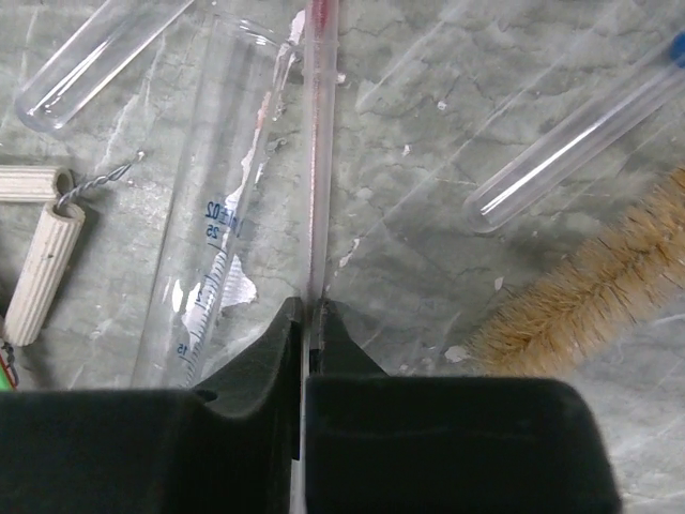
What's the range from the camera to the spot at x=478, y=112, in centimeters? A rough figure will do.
about 13 centimeters
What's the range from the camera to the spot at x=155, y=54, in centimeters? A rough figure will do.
about 12 centimeters
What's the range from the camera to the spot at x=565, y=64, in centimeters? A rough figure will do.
about 12 centimeters
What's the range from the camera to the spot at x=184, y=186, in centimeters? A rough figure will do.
about 14 centimeters
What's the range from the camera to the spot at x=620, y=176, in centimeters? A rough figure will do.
about 14 centimeters
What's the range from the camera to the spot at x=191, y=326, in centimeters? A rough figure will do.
about 15 centimeters
